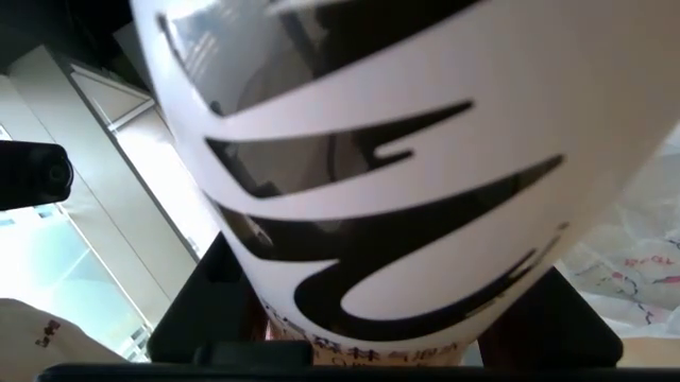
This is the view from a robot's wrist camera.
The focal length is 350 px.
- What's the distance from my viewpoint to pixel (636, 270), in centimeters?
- I'd estimate 35.9 centimeters.
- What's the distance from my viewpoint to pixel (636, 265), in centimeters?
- I'd estimate 36.3 centimeters.
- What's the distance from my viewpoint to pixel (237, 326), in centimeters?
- I'd estimate 7.1 centimeters.
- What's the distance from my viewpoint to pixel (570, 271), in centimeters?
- I'd estimate 41.0 centimeters.
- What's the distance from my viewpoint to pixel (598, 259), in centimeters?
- I'd estimate 40.1 centimeters.
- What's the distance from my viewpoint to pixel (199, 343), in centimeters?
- I'd estimate 6.7 centimeters.
